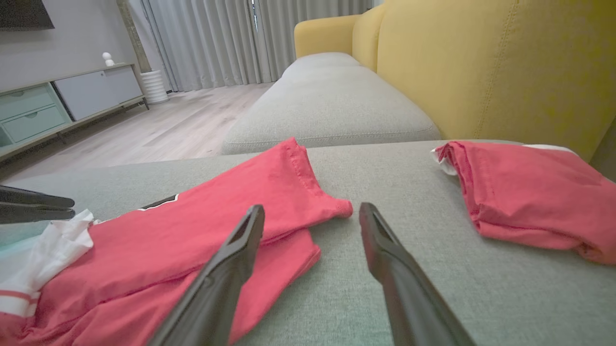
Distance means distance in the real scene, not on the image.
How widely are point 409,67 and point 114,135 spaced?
2267 mm

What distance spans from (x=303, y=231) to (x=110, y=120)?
10.187ft

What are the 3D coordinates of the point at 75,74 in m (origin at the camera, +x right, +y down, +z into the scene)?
(-1.881, -0.950, 1.818)

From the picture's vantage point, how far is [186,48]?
10.721 feet

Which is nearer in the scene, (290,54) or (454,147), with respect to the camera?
(454,147)

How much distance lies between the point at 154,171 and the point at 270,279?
30.9cm

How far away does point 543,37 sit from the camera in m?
0.37

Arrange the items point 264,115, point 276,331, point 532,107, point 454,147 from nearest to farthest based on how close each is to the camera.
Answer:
point 276,331
point 454,147
point 532,107
point 264,115

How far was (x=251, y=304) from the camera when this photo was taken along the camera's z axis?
0.15 meters

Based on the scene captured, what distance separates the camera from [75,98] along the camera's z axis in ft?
6.00

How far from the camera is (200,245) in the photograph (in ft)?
0.58

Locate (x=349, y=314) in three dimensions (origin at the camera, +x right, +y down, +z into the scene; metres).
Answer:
(0.026, 0.079, 0.152)

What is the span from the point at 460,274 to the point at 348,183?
0.465 feet

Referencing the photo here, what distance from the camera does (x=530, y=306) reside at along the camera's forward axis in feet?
0.48

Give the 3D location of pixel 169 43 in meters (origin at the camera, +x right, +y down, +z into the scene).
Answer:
(-1.945, -2.089, 3.237)

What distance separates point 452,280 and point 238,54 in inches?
151.12

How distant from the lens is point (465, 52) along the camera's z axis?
48.2 cm

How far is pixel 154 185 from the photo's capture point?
1.040 ft

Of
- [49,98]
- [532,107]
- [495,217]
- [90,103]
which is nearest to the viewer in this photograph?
[495,217]

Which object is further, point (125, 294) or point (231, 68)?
point (231, 68)

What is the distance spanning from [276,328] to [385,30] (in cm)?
140.0

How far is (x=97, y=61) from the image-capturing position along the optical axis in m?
2.35
